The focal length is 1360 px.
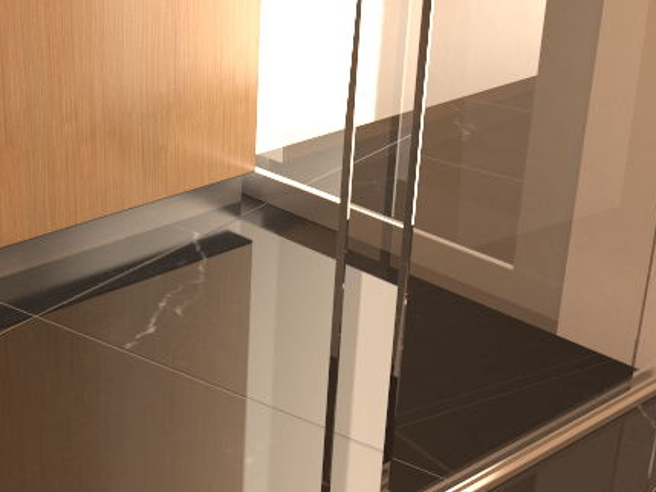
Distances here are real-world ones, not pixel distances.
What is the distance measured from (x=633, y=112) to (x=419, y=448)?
693 millimetres

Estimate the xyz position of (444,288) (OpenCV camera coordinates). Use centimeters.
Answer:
(18, 7, 218)

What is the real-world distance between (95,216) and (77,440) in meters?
0.86

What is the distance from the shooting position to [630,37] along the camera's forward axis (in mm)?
2347

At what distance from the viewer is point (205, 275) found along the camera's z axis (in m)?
3.24

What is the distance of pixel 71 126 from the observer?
10.2 ft

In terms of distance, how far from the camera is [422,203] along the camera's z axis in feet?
6.78

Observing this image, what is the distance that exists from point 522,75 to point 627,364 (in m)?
0.81

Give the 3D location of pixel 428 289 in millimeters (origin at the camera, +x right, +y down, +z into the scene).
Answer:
(155, 68, 2151)

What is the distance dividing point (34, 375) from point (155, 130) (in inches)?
32.1

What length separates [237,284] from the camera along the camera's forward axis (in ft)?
10.5

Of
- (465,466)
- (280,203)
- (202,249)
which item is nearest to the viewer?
(465,466)

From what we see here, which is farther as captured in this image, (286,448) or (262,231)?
(262,231)

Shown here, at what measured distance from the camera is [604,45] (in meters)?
2.30

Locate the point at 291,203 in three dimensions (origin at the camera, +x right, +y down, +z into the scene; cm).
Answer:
(-10, -11, 363)

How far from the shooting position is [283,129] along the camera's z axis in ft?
11.8

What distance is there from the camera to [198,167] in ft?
11.4

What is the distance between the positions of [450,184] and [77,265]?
1404 mm

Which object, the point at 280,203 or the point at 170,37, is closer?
the point at 170,37

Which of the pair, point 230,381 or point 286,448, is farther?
point 230,381

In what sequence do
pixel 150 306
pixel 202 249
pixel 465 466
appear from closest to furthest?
pixel 465 466 < pixel 150 306 < pixel 202 249

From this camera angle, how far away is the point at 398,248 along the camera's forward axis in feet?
6.92

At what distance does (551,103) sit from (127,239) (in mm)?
1477
